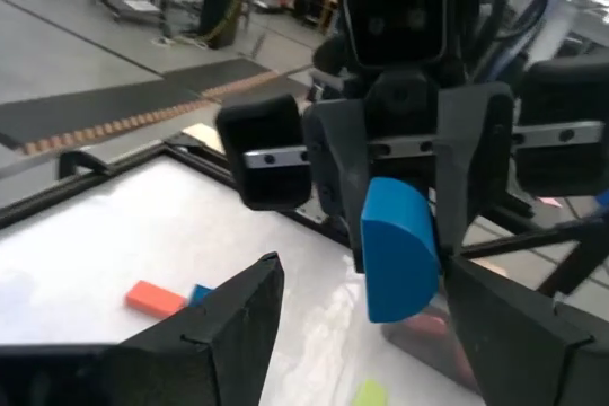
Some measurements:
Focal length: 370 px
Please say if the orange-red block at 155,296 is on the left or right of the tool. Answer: left
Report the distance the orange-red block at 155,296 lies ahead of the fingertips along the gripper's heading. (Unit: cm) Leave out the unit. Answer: 26.7
